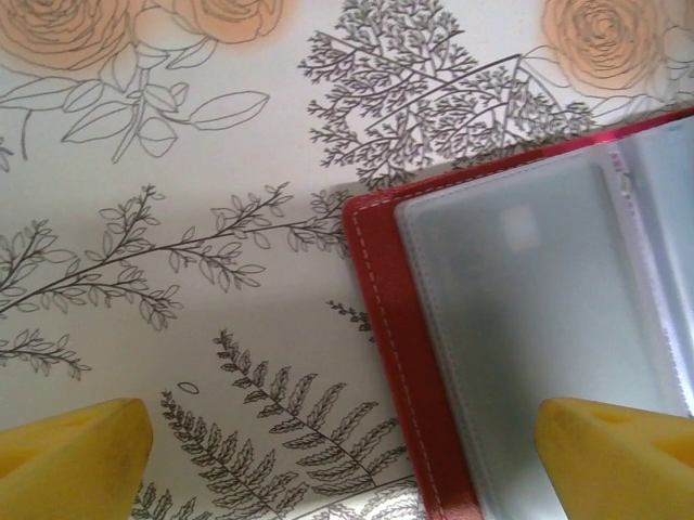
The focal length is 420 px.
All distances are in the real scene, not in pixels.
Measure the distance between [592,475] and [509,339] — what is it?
40 mm

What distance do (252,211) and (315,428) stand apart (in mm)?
58

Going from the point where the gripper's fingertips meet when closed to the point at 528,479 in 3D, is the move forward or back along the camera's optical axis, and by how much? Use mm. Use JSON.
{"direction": "forward", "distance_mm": 18}

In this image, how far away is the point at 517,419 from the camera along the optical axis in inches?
4.39

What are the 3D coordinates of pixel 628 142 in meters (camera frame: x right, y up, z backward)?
(0.079, 0.034, -0.119)

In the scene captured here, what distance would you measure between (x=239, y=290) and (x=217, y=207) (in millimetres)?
22

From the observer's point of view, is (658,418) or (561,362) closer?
(658,418)

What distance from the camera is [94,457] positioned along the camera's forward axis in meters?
0.07

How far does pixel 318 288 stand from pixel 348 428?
3.7cm

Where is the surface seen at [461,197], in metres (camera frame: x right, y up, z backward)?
(0.029, 0.016, -0.110)

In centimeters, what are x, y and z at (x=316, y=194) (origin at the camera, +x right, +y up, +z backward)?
(-0.9, 1.7, -11.0)

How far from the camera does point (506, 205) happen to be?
4.42 inches

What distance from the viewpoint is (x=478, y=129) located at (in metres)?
0.12

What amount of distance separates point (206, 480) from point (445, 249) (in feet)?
0.27

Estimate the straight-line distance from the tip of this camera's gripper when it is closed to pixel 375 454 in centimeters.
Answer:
2.4

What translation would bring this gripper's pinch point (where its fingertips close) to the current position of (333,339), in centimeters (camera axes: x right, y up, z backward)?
(-0.6, 1.4, -1.6)

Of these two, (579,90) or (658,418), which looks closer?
(658,418)

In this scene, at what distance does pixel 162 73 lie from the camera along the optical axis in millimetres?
105

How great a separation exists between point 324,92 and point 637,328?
10.7 centimetres

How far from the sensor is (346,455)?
109mm

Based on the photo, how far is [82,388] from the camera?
0.10 meters

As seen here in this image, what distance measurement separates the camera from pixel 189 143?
0.10 m

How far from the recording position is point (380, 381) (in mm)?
111

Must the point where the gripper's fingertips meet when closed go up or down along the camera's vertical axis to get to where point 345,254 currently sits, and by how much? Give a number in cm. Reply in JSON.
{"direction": "up", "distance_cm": 3.6}

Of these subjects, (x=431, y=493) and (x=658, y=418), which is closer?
(x=658, y=418)
